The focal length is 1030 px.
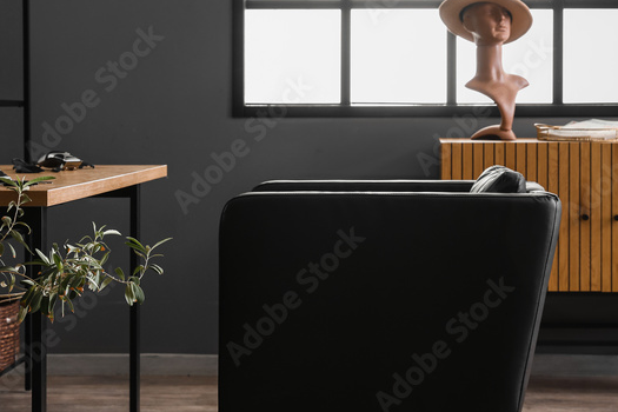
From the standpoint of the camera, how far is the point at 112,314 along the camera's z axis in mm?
4641

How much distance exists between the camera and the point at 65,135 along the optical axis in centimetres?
460

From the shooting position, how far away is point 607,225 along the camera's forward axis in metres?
4.06

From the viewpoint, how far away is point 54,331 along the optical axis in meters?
4.66

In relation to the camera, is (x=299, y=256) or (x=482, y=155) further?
(x=482, y=155)

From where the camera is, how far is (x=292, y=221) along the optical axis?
8.42 feet

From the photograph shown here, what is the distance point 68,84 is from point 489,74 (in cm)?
184

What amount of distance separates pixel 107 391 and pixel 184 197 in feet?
2.90

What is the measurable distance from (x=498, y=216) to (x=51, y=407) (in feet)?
7.29

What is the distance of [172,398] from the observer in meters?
4.19

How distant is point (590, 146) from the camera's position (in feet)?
13.3

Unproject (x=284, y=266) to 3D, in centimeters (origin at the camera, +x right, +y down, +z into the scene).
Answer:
(-6, 15, 259)

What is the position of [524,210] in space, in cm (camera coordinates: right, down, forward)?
(53, 1, 254)

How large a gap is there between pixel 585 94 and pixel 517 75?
0.42 m

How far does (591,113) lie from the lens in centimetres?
446

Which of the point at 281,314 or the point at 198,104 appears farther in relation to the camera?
the point at 198,104

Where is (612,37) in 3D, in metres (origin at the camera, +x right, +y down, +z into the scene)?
(1.34, -0.74, 4.48)

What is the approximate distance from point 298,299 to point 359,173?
198 cm

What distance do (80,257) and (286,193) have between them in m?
0.51

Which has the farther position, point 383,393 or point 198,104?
point 198,104

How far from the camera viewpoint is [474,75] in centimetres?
432
